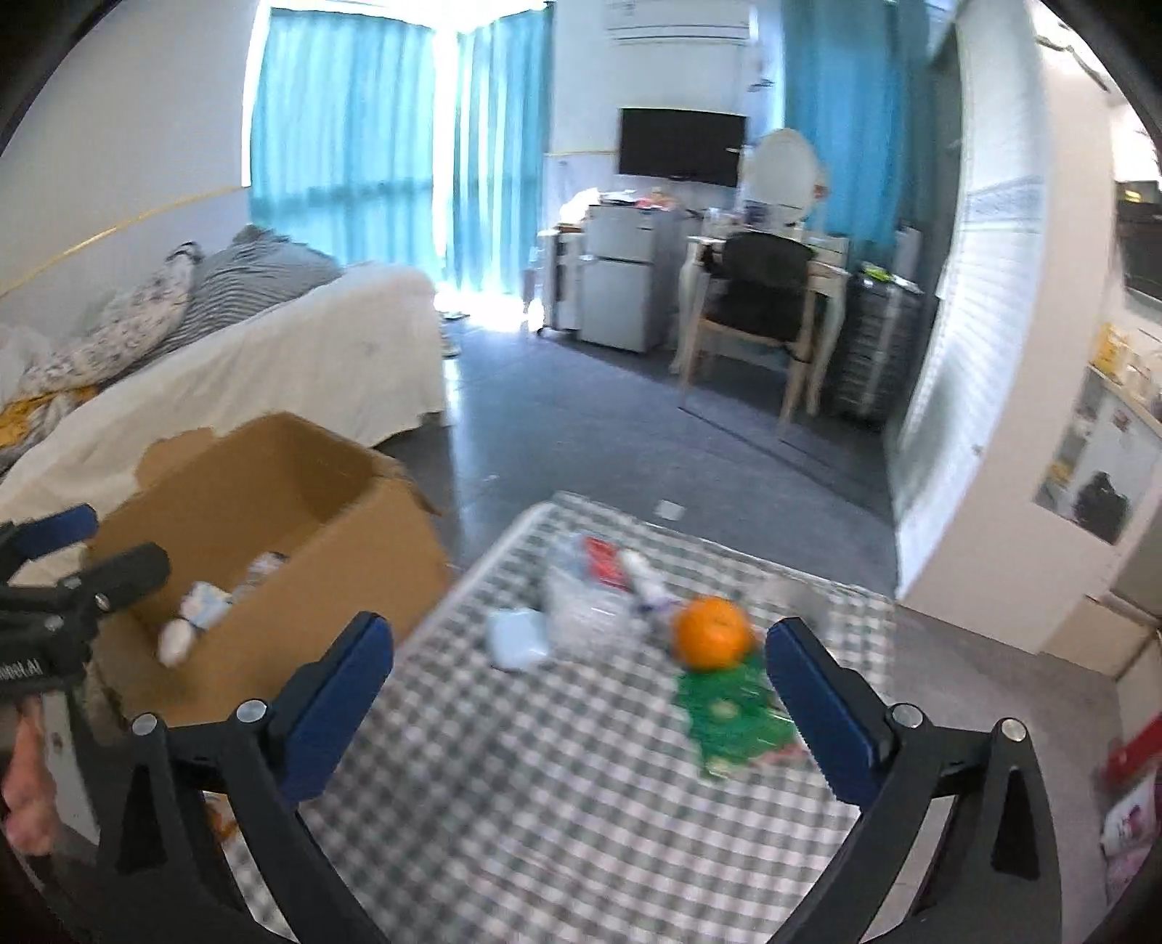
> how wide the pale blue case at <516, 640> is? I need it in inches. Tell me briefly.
Around 1.8 in, I'd say.
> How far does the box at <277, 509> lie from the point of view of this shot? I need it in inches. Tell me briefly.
It's roughly 17.4 in from the lens.
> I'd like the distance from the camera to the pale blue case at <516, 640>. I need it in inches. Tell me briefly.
I'd estimate 12.3 in.
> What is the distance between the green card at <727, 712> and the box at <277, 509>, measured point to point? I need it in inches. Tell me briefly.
I get 19.9 in.
